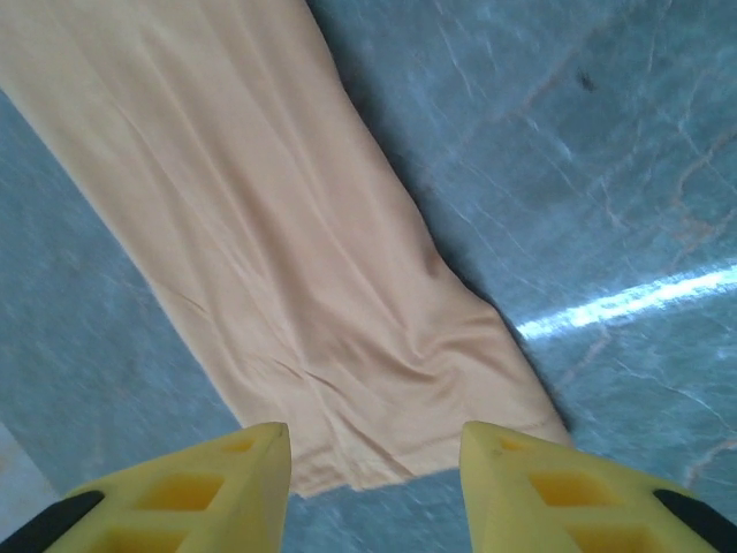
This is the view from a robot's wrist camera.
<question>How far into the scene is the surface at [468, 114], counting from the camera? Tell me briefly.</question>
<answer>Depth: 0.167 m.</answer>
<question>How far is the surface at [484, 232] located from the surface at [605, 204]? Tell me briefly.</question>
<answer>About 0.045 m, straight-line.</answer>
<question>How far is the surface at [149, 327] from me, looking through this camera? Tell me briefly.</question>
<answer>Roughly 0.325 m.</answer>
<question>Say which is nearer to the lens: the surface at [446, 371] or the surface at [484, 232]. Tell me briefly.</question>
<answer>The surface at [484, 232], by the look of it.</answer>
<question>Which sits closer to the camera, the surface at [605, 204] or the surface at [302, 47], in this frame? Answer in a sentence.</question>
<answer>The surface at [605, 204] is in front.</answer>
<question>Checking: how far is the surface at [149, 327] from the surface at [504, 485]? Tell me briefly.</question>
<answer>About 0.317 m apart.</answer>
